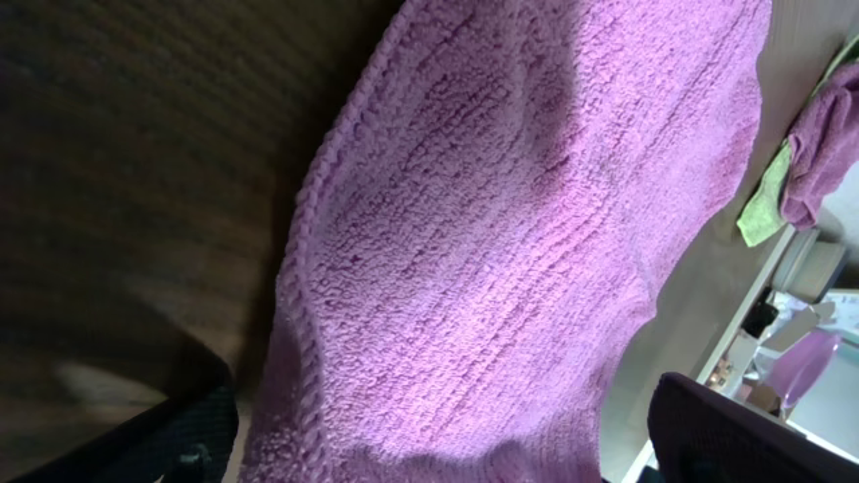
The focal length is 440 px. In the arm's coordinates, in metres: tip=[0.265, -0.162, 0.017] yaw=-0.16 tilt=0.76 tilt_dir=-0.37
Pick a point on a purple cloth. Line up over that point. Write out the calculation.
Purple cloth: pixel (529, 167)
Spot straight below the gripper: (352, 325)
Gap right in the image ~ 0.067 m
Gap up in the image ~ 0.025 m
Image right, in the arm's axes = (cos(yaw), sin(yaw)) = (cos(-0.16), sin(-0.16)) = (0.987, -0.159)
Image up, in the arm's axes = (-sin(yaw), cos(yaw)) = (0.159, 0.987)
Move = gap right * image right + gap up * image up = 0.067 * (0.987, -0.159) + 0.025 * (0.159, 0.987) = (0.070, 0.014) m
New position = tip + move = (0.265, -0.162) + (0.070, 0.014) = (0.335, -0.148) m
Length of the move = sqrt(0.070**2 + 0.014**2) = 0.071 m
Lined up before moving (within 0.02 m)? 0.071 >= 0.02, so no
